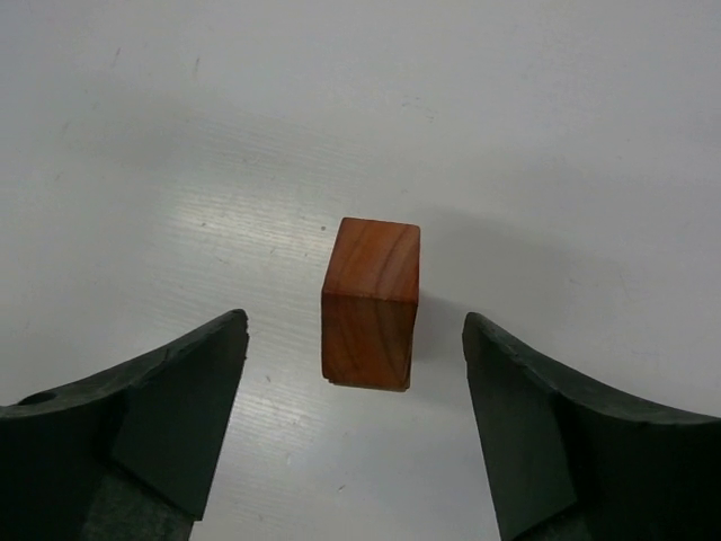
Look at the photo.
Prompt: What distance is the surface at x=363, y=69 from the camera at (cm)? No need to be exact. Format: JSON
Response: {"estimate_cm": 33}

Prompt: What distance is the surface at x=671, y=178 from the camera at (cm)? No need to be exact. Format: JSON
Response: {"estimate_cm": 31}

Prompt: What distance is the surface at x=249, y=117 from the camera at (cm)? No need to be exact. Format: JSON
Response: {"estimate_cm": 33}

